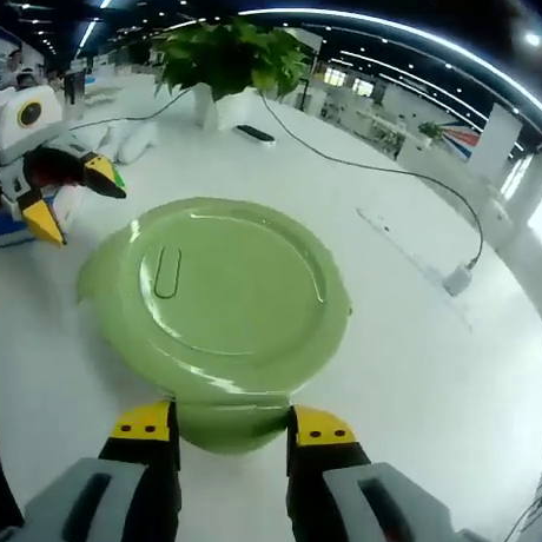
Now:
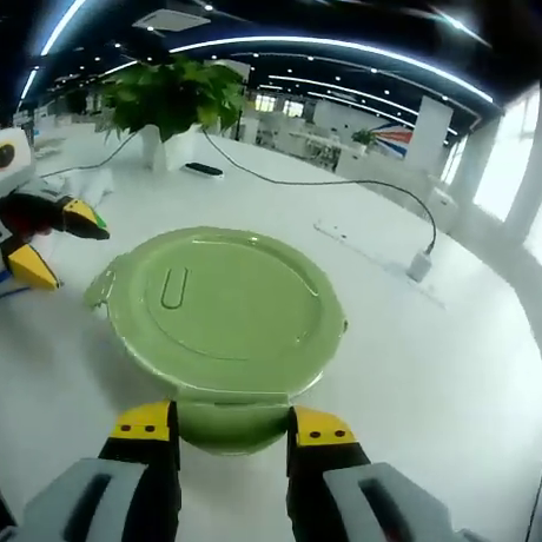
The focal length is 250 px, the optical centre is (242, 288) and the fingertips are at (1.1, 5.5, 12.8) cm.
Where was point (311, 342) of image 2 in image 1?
[312, 338]
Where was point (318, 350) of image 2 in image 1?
[319, 347]
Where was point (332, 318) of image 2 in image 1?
[337, 312]
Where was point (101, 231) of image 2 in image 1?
[119, 190]
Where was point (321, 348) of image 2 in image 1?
[322, 345]
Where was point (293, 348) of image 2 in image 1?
[292, 344]
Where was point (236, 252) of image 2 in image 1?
[242, 230]
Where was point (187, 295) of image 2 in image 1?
[183, 279]
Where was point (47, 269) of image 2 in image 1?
[57, 226]
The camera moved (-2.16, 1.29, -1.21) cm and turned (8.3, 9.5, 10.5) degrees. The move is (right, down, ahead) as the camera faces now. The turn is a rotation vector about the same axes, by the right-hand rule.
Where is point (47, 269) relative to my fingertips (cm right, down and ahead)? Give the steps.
In image 1: (57, 226)
Lens distortion: significant, but it mostly cancels in the depth
Without the rotation = (57, 226) rotated by (-8.3, -9.5, -10.5) degrees = (-19, 300)
Disparity in x = -19 − 47 = -66 px
Pixels from centre = -19 − 242 = -261 px
Depth = (focal length × move right − pixels from centre × move ahead) / disparity = (250 × (-2.16) − (-261) × (-1.21)) / (-66) = (-540 − 315.81) / (-66) = -855.81 / (-66) = 13.0 cm
Right of the camera ≈ -13.1 cm
Down from the camera ≈ -1.3 cm
Offset = (right, down, depth) − fingertips = (-13.1, -1.3, 13.0) − (1.1, 5.5, 12.8) = (-14.2, -6.8, 0.2) cm
If I closed now, would that point be between the fingertips? no
